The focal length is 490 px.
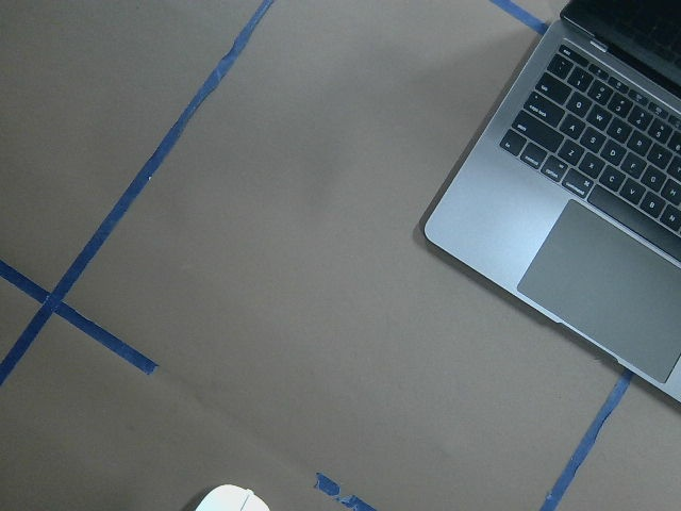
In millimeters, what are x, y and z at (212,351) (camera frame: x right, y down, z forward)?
(-97, 70, 372)

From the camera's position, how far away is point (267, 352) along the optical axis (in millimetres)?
373

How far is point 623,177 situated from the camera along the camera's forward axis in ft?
1.29

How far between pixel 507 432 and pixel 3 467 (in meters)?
0.37

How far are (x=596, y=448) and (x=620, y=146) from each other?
0.781ft

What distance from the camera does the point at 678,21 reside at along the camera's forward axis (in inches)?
15.80

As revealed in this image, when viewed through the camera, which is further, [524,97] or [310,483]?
[524,97]

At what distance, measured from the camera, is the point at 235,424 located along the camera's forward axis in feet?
1.21

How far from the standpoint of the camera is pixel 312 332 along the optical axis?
1.235 ft

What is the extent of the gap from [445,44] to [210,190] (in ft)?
0.73

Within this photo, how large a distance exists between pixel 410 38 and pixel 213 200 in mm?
204

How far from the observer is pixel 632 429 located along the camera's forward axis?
381 millimetres

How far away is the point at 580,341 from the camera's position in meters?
0.39

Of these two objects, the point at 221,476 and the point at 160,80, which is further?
the point at 160,80

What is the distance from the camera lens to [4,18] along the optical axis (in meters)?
0.39

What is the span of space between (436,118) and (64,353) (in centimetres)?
33.7

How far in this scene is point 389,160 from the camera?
0.39m

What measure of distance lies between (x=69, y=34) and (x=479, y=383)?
419 millimetres

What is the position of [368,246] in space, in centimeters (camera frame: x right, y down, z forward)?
(2.2, -0.9, 38.4)

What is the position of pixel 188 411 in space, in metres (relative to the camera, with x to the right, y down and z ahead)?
(-0.113, 0.113, 0.367)
